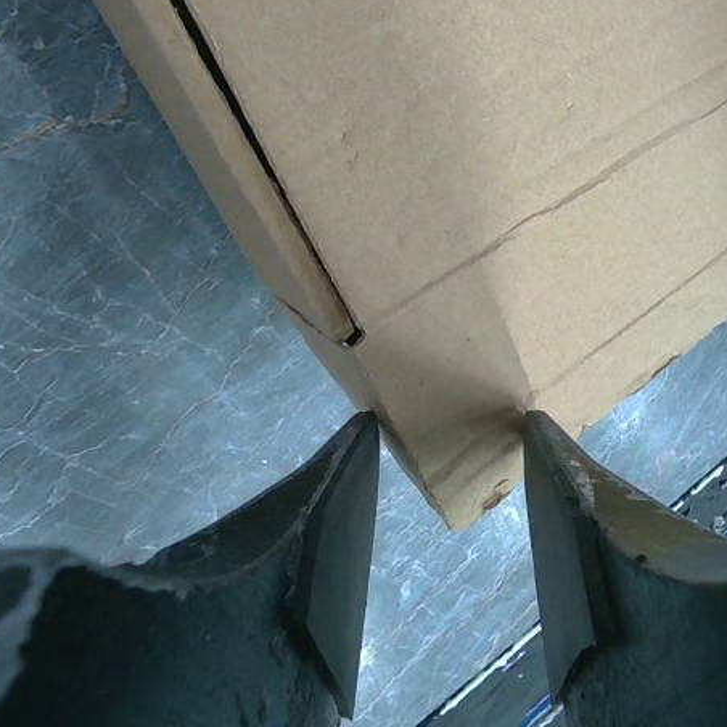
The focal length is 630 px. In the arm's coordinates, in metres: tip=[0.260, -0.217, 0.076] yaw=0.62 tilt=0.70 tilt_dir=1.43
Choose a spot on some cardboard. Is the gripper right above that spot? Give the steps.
Cardboard: at (505, 176)
Where the gripper would land: (443, 420)
Error right in the picture ≈ 0.006 m
Error up in the picture ≈ 0.058 m
Picture right, in the arm's axes = (cos(yaw), sin(yaw)) = (cos(0.62), sin(0.62)) = (0.814, 0.581)
Picture up, in the arm's axes = (-sin(yaw), cos(yaw)) = (-0.581, 0.814)
Move = error right * picture right + error up * picture up = 0.006 * (0.814, 0.581) + 0.058 * (-0.581, 0.814) = (-0.029, 0.051) m
New position = tip + move = (0.260, -0.217) + (-0.029, 0.051) = (0.231, -0.166) m
Length of the move = sqrt((-0.029)^2 + 0.051^2) = 0.059 m
Lined up (within 0.02 m)? 0.059 >= 0.02, so no
